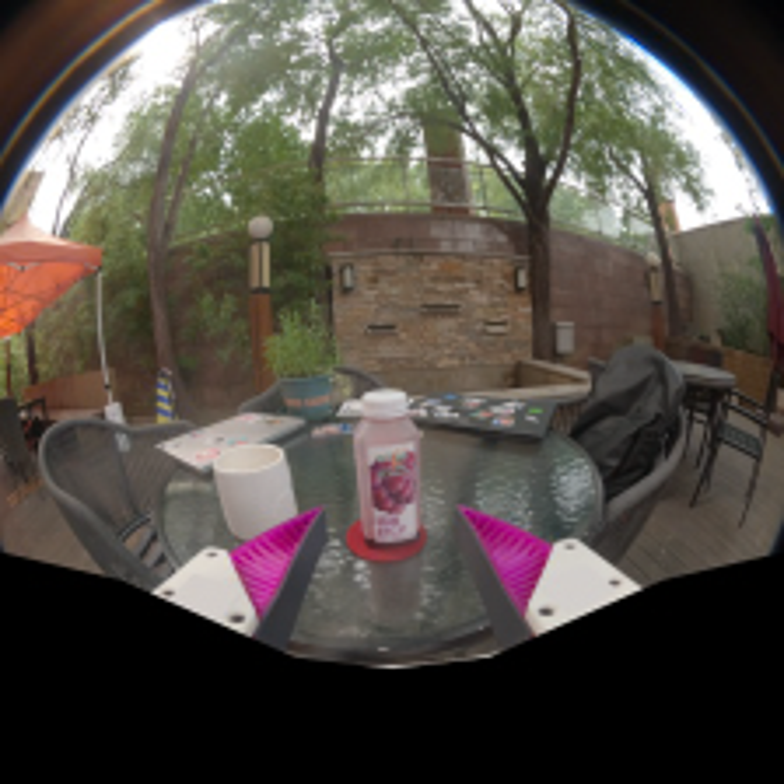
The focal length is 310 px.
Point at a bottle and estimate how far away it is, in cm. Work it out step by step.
Position in the image: (386, 435)
Edge pixels: (358, 467), (418, 467)
Apparent span = 418 - 358 = 60 px
True span: about 5.6 cm
Distance = focal length * true span / apparent span = 310 * 5.6 / 60 = 28.9 cm
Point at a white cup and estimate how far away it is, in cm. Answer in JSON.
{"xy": [253, 481], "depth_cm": 27.9}
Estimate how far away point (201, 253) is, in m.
2.516
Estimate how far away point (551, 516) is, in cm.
31.0
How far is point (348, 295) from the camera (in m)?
3.109
